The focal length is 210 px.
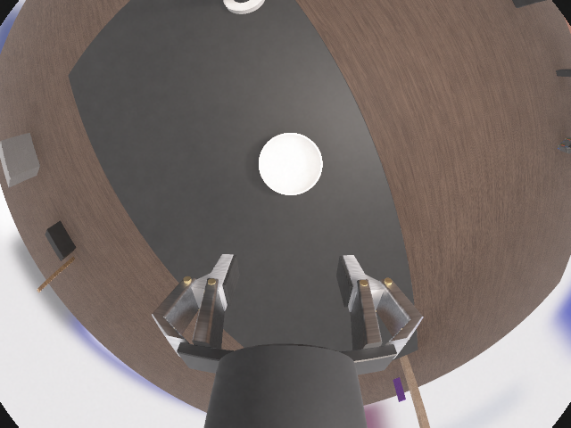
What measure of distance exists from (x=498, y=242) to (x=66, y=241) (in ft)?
13.337

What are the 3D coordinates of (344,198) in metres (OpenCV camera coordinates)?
(0.134, -0.035, 0.468)

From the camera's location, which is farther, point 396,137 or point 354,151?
point 396,137

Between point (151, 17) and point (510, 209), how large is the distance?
2399 millimetres

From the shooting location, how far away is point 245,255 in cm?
54.0

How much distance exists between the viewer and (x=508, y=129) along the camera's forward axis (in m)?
0.829

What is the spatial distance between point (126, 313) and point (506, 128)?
151.93 inches

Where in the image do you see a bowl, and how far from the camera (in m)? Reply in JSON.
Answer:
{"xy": [290, 163], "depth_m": 0.439}

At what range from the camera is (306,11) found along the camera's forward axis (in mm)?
717

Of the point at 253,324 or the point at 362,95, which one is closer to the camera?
the point at 253,324

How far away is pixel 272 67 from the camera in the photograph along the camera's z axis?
14.22 inches

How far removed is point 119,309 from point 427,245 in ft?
9.904

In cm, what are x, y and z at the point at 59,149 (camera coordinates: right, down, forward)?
(-193.0, -55.2, 100.7)

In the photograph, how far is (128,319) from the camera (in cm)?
176.9

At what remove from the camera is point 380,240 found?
1.666 ft

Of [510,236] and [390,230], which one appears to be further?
[510,236]

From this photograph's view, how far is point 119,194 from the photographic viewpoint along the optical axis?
0.486 metres

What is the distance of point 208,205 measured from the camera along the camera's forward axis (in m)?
0.488
